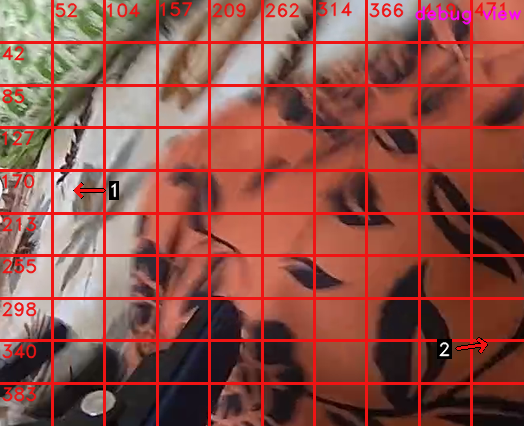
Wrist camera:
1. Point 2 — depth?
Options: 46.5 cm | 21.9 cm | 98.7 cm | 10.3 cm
10.3 cm
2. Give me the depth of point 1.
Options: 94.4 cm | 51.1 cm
51.1 cm
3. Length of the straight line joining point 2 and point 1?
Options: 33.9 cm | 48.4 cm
48.4 cm
